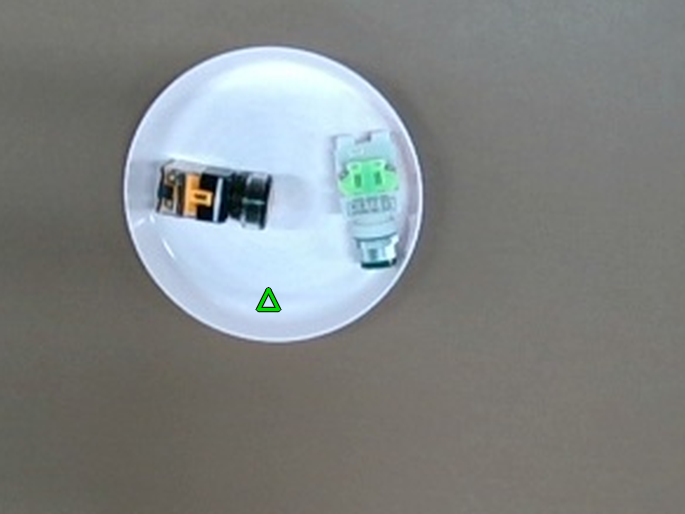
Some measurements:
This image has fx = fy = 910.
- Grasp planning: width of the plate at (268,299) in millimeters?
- Just about 185 millimetres.
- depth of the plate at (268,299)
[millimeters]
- Approximately 589 millimetres.
